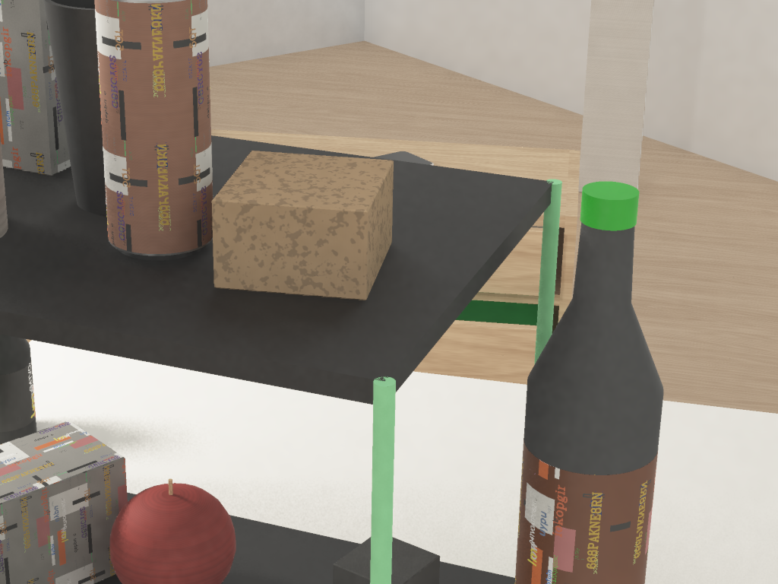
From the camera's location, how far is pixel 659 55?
12.650 ft

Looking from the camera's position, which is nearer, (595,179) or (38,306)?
(38,306)

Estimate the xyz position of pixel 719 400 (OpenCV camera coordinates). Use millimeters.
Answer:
(558, 183, 2592)

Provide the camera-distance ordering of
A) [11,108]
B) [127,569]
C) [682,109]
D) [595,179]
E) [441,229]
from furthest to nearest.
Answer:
1. [682,109]
2. [595,179]
3. [127,569]
4. [11,108]
5. [441,229]

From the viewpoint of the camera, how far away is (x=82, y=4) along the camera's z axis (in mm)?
819

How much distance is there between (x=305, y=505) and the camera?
1.090 m

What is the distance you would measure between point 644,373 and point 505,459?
336mm

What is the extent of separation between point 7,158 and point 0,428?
329 millimetres

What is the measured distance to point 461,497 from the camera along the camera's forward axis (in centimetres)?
110.3

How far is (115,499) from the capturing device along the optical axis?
0.964m

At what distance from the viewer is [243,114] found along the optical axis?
4.072 meters

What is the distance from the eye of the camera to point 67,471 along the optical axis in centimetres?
94.0

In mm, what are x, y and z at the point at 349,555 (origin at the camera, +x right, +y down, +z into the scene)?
(-24, 159, 926)

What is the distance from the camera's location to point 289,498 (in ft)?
3.602

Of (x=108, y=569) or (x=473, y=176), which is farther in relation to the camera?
(x=108, y=569)

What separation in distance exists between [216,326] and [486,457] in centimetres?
50.6

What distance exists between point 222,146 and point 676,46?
119.43 inches

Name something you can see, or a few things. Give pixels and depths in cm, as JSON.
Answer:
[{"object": "bottle", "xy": [592, 417], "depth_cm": 82.4}]
